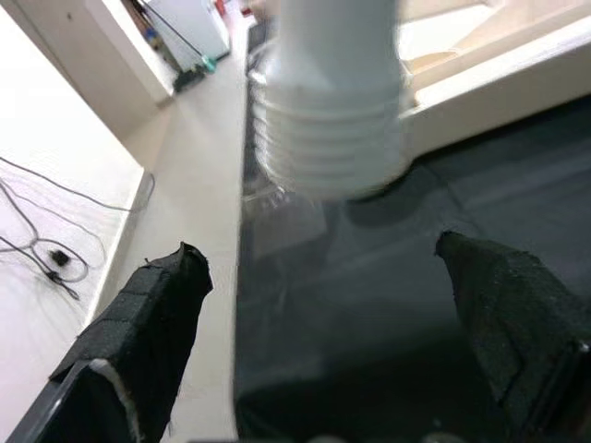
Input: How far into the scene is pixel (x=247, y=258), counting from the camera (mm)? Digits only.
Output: 253
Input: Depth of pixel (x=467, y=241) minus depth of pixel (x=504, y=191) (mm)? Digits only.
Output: -106
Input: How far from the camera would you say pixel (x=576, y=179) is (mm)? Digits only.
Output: 186
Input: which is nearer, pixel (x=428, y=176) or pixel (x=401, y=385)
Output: pixel (x=401, y=385)
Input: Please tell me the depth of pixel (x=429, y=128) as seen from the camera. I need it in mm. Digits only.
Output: 226
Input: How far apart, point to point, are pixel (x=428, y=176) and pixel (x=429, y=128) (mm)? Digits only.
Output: 29
